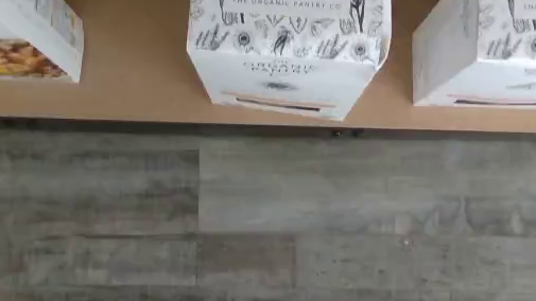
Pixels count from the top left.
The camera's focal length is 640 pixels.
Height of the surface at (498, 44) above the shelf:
18.1 cm
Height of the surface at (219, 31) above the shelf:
18.4 cm
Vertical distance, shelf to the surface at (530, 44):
18.0 cm
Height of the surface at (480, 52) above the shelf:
18.0 cm
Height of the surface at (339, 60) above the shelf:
18.0 cm
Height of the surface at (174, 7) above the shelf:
0.0 cm
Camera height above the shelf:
56.5 cm
